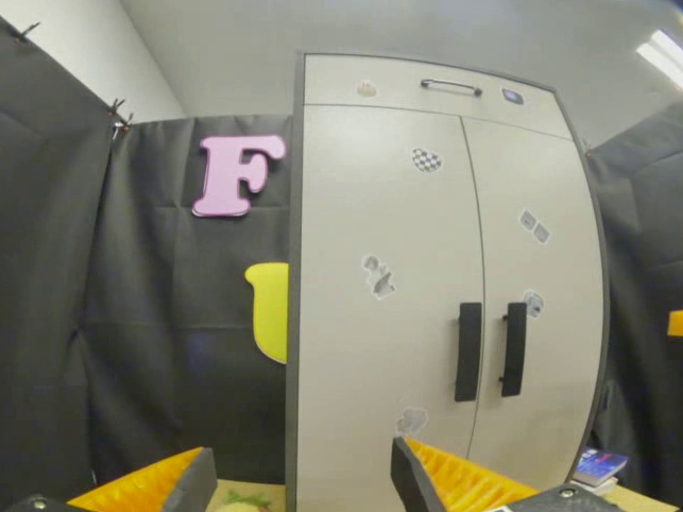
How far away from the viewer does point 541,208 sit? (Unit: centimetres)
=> 59.0 centimetres.
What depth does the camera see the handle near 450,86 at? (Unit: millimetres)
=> 629 millimetres.
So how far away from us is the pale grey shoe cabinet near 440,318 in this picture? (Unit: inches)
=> 21.0 inches.
